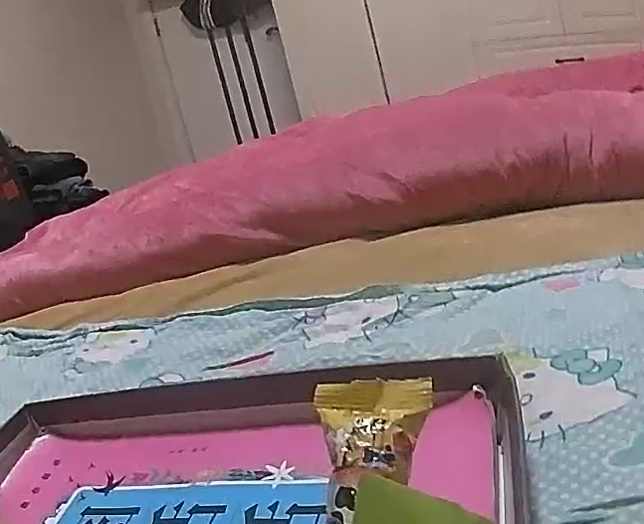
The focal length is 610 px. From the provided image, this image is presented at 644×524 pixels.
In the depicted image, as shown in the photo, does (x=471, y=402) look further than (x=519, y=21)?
No

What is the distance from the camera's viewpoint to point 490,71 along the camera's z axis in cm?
250.0

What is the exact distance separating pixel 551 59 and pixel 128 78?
219.3 centimetres

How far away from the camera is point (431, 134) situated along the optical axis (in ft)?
2.22

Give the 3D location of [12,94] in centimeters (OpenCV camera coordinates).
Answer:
(-131.1, -79.1, 233.9)

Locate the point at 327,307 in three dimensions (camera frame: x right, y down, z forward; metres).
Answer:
(0.005, 0.034, 0.465)

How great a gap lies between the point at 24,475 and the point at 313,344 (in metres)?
0.21

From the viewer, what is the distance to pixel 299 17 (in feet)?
8.54

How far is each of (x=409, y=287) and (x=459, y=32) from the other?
231.3cm

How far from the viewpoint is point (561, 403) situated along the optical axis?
11.13 inches

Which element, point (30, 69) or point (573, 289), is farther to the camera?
point (30, 69)

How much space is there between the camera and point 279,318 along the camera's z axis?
18.97 inches

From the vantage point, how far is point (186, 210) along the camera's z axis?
2.288ft

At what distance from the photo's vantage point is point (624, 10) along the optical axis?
2.26m

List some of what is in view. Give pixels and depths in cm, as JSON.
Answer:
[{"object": "pink duvet", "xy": [563, 136], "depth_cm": 62.9}, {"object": "yellow packet", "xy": [368, 423], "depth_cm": 19.0}]

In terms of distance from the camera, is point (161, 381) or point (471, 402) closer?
point (471, 402)

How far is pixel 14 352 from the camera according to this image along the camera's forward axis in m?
0.58

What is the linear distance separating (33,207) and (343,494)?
2157 millimetres
